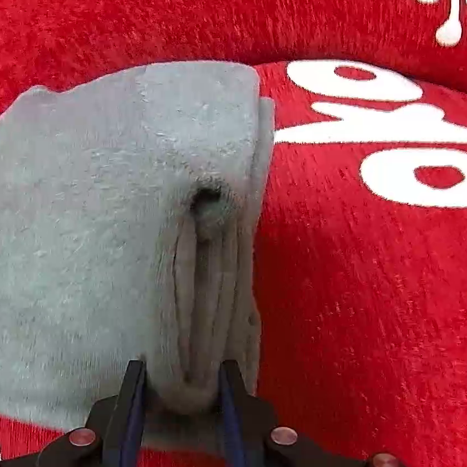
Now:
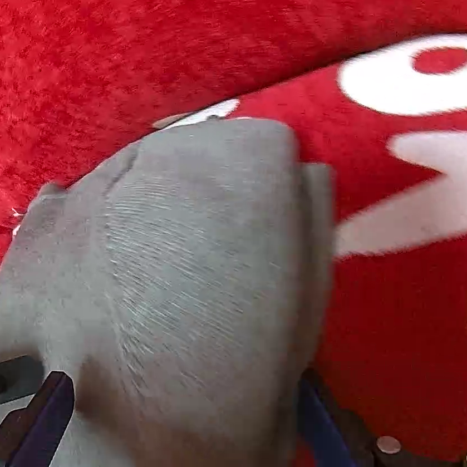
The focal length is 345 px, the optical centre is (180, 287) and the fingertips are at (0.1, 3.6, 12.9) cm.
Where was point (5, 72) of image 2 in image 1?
out of view
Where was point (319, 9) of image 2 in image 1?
[289, 25]
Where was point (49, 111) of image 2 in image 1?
[75, 31]
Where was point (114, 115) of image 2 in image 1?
[119, 51]
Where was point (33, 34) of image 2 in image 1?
out of view
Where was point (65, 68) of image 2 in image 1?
[110, 4]
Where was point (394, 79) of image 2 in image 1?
[322, 75]
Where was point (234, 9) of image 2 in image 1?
[238, 9]
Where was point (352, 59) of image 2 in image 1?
[297, 61]
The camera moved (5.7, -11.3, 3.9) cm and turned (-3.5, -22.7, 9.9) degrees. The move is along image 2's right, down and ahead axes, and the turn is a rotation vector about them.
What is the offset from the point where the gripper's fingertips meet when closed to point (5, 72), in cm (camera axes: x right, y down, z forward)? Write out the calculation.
In image 1: out of view, so can't triangulate
Estimated depth ~ 18.5 cm
Right of the camera ~ -12.4 cm
Down from the camera ~ -15.2 cm
Offset = (right, down, depth) - fingertips = (-12.4, -15.2, 18.5) - (0.1, 3.6, 12.9) = (-12.5, -18.8, 5.6) cm
Between the fingers? no
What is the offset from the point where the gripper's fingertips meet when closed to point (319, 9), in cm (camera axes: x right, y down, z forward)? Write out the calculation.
In image 1: (289, 25)
Lens distortion: too large to triangulate
Estimated depth ~ 12.3 cm
Right of the camera ~ 7.2 cm
Down from the camera ~ -14.4 cm
Offset = (right, down, depth) - fingertips = (7.2, -14.4, 12.3) - (0.1, 3.6, 12.9) = (7.1, -18.0, -0.6) cm
Between the fingers? no
